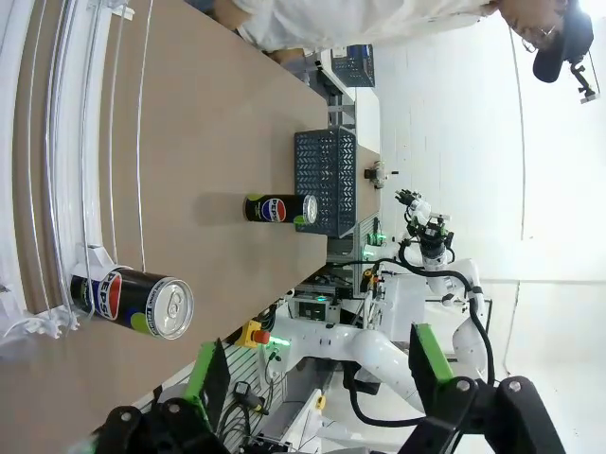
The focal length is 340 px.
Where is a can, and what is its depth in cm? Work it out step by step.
Location: (291, 208)
Endpoints: (244, 208), (317, 209)
Size in the image = sqrt((317 - 244)**2 + (209 - 208)**2) = 73 px
True size ~ 14.9 cm
Distance = focal length * true size / size in the image = 340 * 14.9 / 73 = 69.4 cm
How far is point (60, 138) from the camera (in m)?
0.283
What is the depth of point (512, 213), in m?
4.025
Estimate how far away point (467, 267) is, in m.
1.052
